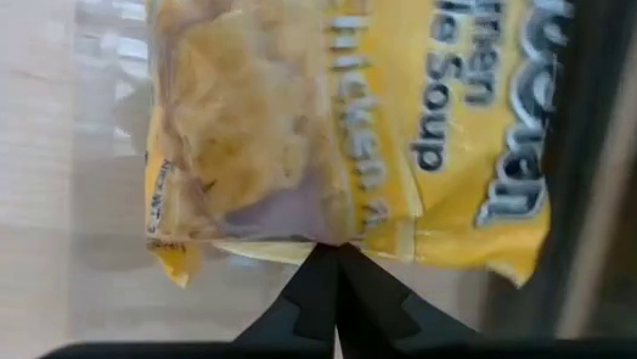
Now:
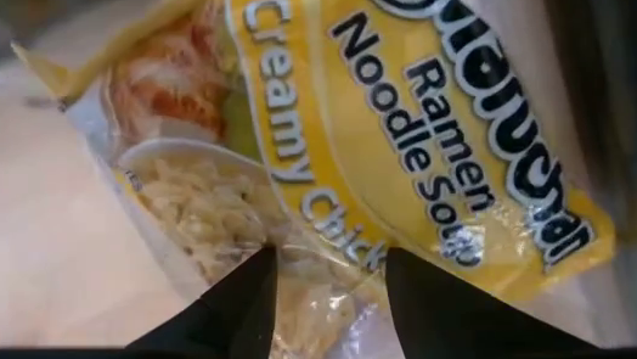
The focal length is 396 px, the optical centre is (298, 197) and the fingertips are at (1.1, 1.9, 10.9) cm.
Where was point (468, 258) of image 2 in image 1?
[431, 160]
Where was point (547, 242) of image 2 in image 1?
[505, 174]
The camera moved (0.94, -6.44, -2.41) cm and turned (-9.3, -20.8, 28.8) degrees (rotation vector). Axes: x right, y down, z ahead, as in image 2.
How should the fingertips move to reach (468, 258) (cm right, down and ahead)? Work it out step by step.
In image 1: (431, 160)
Lens distortion: small
Without the rotation = (431, 160) rotated by (9.3, 20.8, -28.8) degrees = (562, -38)
Parallax in y = -38 - 258 = -296 px
Pixels from centre = -38 - 197 = -235 px
Depth = (focal length × move down - pixels from centre × move ahead) / parallax = (396 × (-6.44) - (-235) × (-2.41)) / (-296) = (-2550.24 - 566.35) / (-296) = -3116.59 / (-296) = 10.5 cm
Right of the camera = (x - centre x) × depth / focal length = (468 - 298) × 10.5 / 396 = 4.5 cm
Down from the camera = (y - centre y) × depth / focal length = (258 - 197) × 10.5 / 396 = 1.6 cm
From the fingertips = (right, down, depth) - fingertips = (4.5, 1.6, 10.5) - (1.1, 1.9, 10.9) = (3.4, -0.3, -0.4) cm
If I closed now, would that point be between the fingertips? maybe
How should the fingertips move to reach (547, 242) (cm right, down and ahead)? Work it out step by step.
In image 1: (505, 174)
Lens distortion: small
Without the rotation = (505, 174) rotated by (9.3, 20.8, -28.8) degrees = (680, -88)
Parallax in y = -88 - 242 = -330 px
Pixels from centre = -88 - 197 = -285 px
Depth = (focal length × move down - pixels from centre × move ahead) / parallax = (396 × (-6.44) - (-285) × (-2.41)) / (-330) = (-2550.24 - 686.85) / (-330) = -3237.09 / (-330) = 9.8 cm
Right of the camera = (x - centre x) × depth / focal length = (547 - 298) × 9.8 / 396 = 6.2 cm
Down from the camera = (y - centre y) × depth / focal length = (242 - 197) × 9.8 / 396 = 1.1 cm
From the fingertips = (right, down, depth) - fingertips = (6.2, 1.1, 9.8) - (1.1, 1.9, 10.9) = (5.1, -0.8, -1.1) cm
If I closed now, would that point be between the fingertips? no
